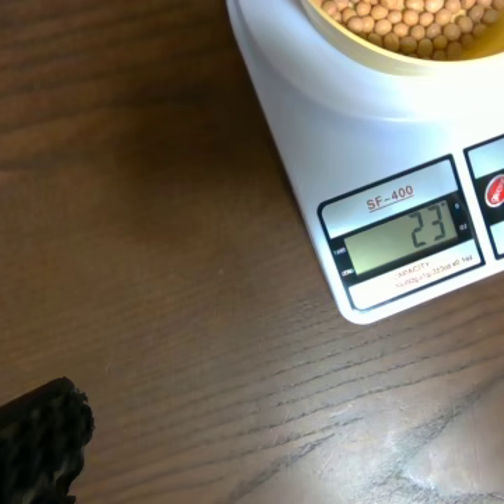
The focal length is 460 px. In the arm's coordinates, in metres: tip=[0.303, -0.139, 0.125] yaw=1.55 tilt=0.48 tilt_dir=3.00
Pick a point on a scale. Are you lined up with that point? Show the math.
Scale: pixel (452, 168)
Spot straight below the gripper: (287, 325)
Offset right in the image ≈ 0.075 m
Offset up in the image ≈ 0.076 m
Image right, in the arm's axes = (cos(yaw), sin(yaw)) = (cos(1.55), sin(1.55)) = (0.021, 1.000)
Image up, in the arm's axes = (-sin(yaw), cos(yaw)) = (-1.000, 0.021)
Move = offset right × image right + offset up × image up = 0.075 × (0.021, 1.000) + 0.076 × (-1.000, 0.021) = (-0.074, 0.077) m
New position = tip + move = (0.303, -0.139) + (-0.074, 0.077) = (0.229, -0.062) m
Length of the move = √((-0.074)² + 0.077²) = 0.107 m
Lined up (within 0.02 m)? 0.107 ≥ 0.02, so no
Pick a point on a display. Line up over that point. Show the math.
Display: pixel (419, 230)
Spot straight below the gripper: (287, 325)
Offset right in the image ≈ 0.061 m
Offset up in the image ≈ 0.047 m
Image right, in the arm's axes = (cos(yaw), sin(yaw)) = (cos(1.55), sin(1.55)) = (0.021, 1.000)
Image up, in the arm's axes = (-sin(yaw), cos(yaw)) = (-1.000, 0.021)
Move = offset right × image right + offset up × image up = 0.061 × (0.021, 1.000) + 0.047 × (-1.000, 0.021) = (-0.046, 0.062) m
New position = tip + move = (0.303, -0.139) + (-0.046, 0.062) = (0.257, -0.077) m
Length of the move = √((-0.046)² + 0.062²) = 0.077 m
Already lined up (within 0.02 m)? 0.077 ≥ 0.02, so no
